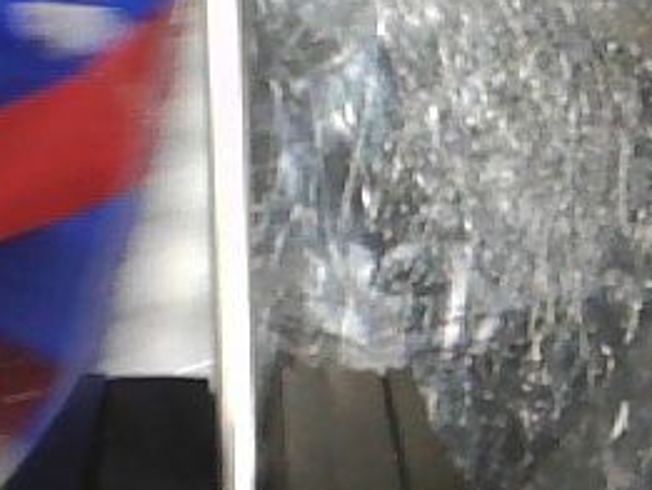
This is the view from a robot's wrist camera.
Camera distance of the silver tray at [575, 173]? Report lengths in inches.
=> Looks like 6.2 in.
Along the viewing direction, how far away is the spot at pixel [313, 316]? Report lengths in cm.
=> 15.1 cm.
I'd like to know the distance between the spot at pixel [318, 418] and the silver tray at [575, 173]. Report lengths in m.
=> Best guess: 0.066 m.
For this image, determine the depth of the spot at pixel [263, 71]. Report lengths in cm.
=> Depth: 16.7 cm.
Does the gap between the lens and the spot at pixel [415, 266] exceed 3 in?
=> Yes.
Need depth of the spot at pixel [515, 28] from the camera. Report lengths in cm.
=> Its depth is about 16.1 cm.
